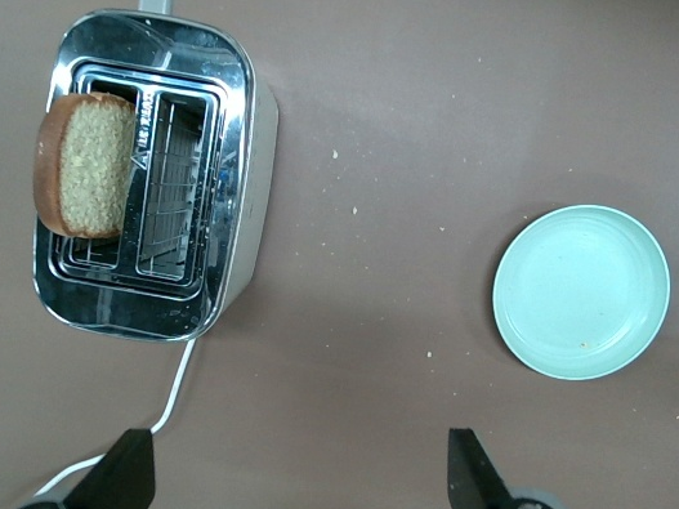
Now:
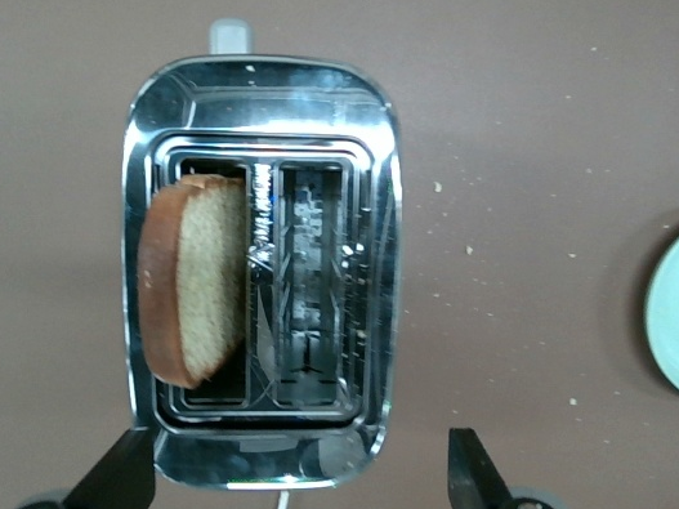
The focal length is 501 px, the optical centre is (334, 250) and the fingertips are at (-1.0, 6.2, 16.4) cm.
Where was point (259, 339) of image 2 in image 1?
[131, 219]
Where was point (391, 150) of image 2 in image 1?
[241, 96]
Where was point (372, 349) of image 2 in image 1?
[211, 240]
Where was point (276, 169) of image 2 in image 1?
[158, 97]
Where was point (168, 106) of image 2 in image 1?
[87, 40]
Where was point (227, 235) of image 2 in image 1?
[120, 141]
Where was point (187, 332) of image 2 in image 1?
[68, 194]
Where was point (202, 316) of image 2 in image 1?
[86, 190]
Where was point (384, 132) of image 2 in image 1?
[238, 81]
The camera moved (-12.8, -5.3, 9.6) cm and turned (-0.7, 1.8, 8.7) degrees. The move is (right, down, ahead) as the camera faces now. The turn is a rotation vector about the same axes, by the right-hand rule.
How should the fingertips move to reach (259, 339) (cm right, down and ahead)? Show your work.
Match in image 1: (131, 219)
Lens distortion: small
Corrected for the turn = (131, 219) rotated by (0.7, -1.8, -8.7) degrees = (110, 245)
Disparity in x = 110 - 259 = -149 px
Pixels from centre = 110 - 334 = -224 px
Depth = (focal length * move right - pixels from centre * move ahead) / disparity = (501 * (-12.8) - (-224) * 9.6) / (-149) = (-6412.8 - (-2150.4)) / (-149) = -4262.4 / (-149) = 28.6 cm
Right of the camera = (x - centre x) * depth / focal length = (259 - 334) * 28.6 / 501 = -4.3 cm
Down from the camera = (y - centre y) * depth / focal length = (339 - 250) * 28.6 / 501 = 5.1 cm
From the fingertips = (right, down, depth) - fingertips = (-4.3, 5.1, 28.6) - (-1.0, 6.2, 16.4) = (-3.3, -1.1, 12.2) cm
Is that point where the fingertips would close? no
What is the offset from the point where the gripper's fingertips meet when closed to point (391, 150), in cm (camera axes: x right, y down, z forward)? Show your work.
Match in image 1: (241, 96)
Lens distortion: small
Corrected for the turn = (241, 96) rotated by (0.7, -1.8, -8.7) degrees = (201, 105)
Disparity in x = 201 - 391 = -190 px
Pixels from centre = 201 - 334 = -133 px
Depth = (focal length * move right - pixels from centre * move ahead) / disparity = (501 * (-12.8) - (-133) * 9.6) / (-190) = (-6412.8 - (-1276.8)) / (-190) = -5136 / (-190) = 27.0 cm
Right of the camera = (x - centre x) * depth / focal length = (391 - 334) * 27.0 / 501 = 3.1 cm
Down from the camera = (y - centre y) * depth / focal length = (150 - 250) * 27.0 / 501 = -5.4 cm
From the fingertips = (right, down, depth) - fingertips = (3.1, -5.4, 27.0) - (-1.0, 6.2, 16.4) = (4.1, -11.6, 10.6) cm
Is that point where the fingertips would close? no
